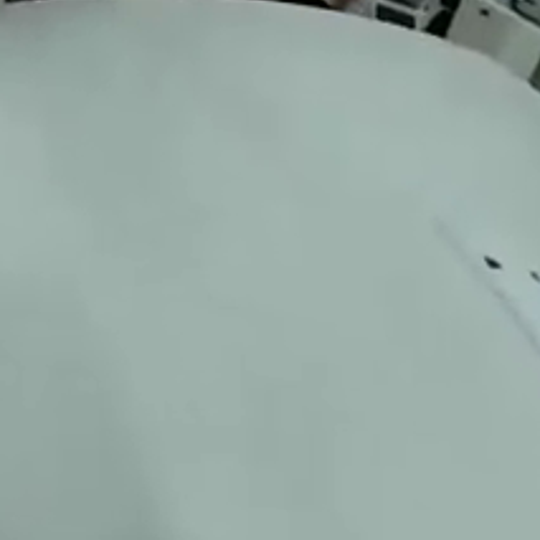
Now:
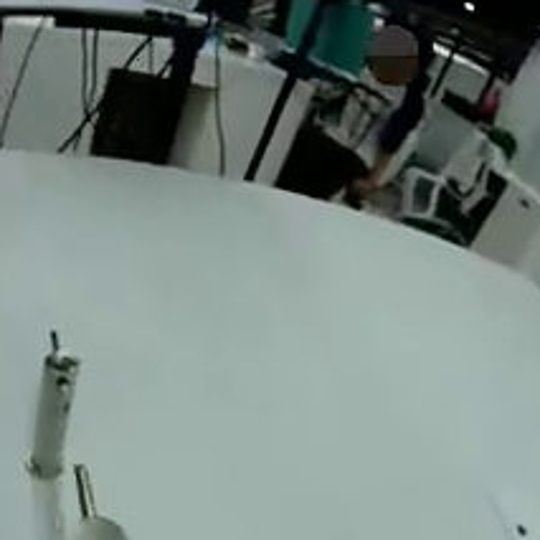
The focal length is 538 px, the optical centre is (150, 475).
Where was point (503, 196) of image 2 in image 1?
[460, 8]
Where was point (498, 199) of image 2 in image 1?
[455, 11]
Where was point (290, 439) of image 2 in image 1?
[125, 187]
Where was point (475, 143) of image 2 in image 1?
out of view
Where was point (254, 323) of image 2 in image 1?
[95, 96]
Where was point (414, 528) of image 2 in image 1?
[319, 260]
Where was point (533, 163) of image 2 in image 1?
out of view
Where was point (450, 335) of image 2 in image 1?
[372, 85]
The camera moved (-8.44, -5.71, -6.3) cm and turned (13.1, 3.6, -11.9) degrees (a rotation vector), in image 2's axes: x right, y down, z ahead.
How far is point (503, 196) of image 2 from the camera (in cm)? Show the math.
Same point in image 1: (460, 8)
Lens distortion: too large to triangulate
Estimated depth ≈ 244.7 cm
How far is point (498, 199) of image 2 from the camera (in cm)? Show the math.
Same point in image 1: (455, 11)
Lens distortion: too large to triangulate
Estimated depth ≈ 248.7 cm
